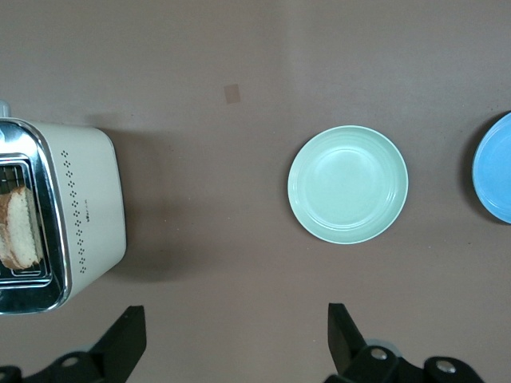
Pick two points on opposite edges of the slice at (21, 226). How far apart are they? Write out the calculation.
True size ~ 9.9 cm
Opposite edges: (21, 186), (21, 269)
Apparent size = 269 - 186 = 83 px
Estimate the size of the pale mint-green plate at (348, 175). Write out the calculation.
True size ~ 20.0 cm
Opposite edges: (288, 184), (407, 184)
Apparent size = 407 - 288 = 119 px
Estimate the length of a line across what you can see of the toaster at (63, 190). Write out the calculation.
True size ~ 24.0 cm
Opposite edges: (63, 125), (63, 304)
Apparent size = 304 - 125 = 179 px
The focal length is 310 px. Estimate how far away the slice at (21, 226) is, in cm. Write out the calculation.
Depth = focal length * true size / apparent size = 310 * 9.9 / 83 = 37.0 cm
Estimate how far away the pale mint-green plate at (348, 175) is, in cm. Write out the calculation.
Depth = focal length * true size / apparent size = 310 * 20.0 / 119 = 52.1 cm
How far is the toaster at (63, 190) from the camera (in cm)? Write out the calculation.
Depth = focal length * true size / apparent size = 310 * 24.0 / 179 = 41.6 cm
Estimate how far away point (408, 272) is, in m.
0.559
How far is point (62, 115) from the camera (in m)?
0.535
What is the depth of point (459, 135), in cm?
51.7
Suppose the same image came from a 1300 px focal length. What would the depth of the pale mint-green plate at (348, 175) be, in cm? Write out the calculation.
Depth = focal length * true size / apparent size = 1300 * 20.0 / 119 = 218.5 cm
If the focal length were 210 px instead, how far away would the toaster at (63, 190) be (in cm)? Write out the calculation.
Depth = focal length * true size / apparent size = 210 * 24.0 / 179 = 28.2 cm
